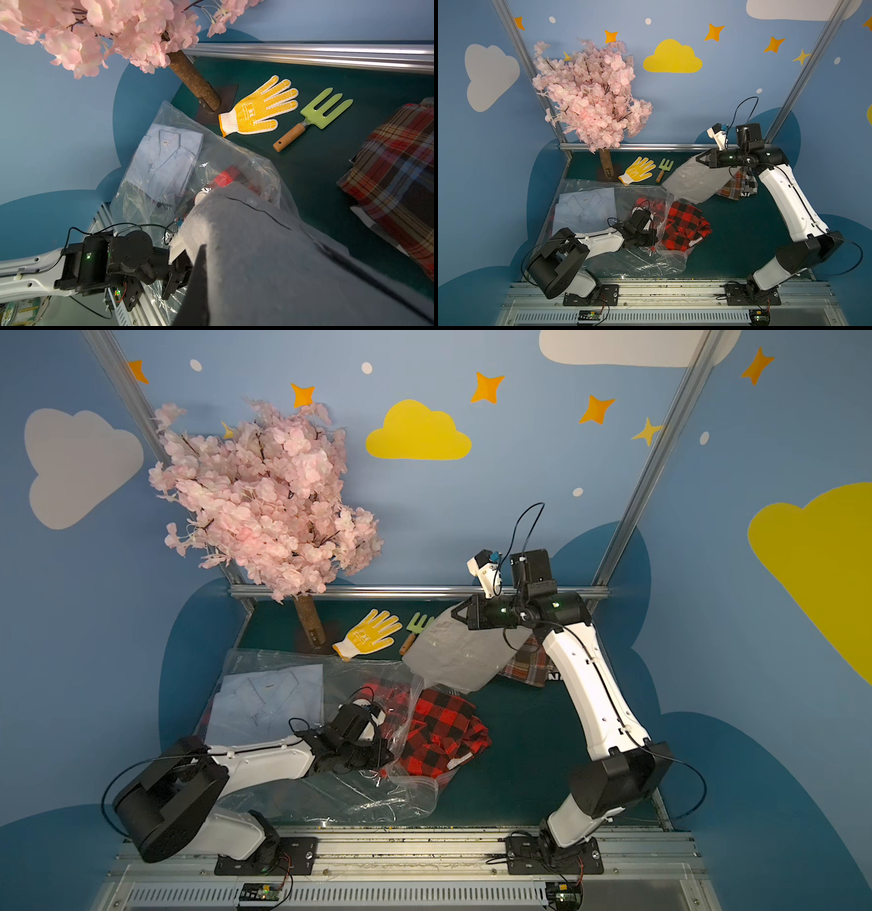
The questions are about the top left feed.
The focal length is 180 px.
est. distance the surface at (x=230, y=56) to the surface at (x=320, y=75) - 27.8 cm
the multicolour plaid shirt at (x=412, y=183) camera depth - 27.6 cm
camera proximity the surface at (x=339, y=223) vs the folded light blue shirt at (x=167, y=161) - the surface at (x=339, y=223)
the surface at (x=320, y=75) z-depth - 48.3 cm
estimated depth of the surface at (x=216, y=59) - 73.2 cm
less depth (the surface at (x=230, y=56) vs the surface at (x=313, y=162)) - the surface at (x=313, y=162)
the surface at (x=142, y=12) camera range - 24.1 cm
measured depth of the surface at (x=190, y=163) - 58.2 cm
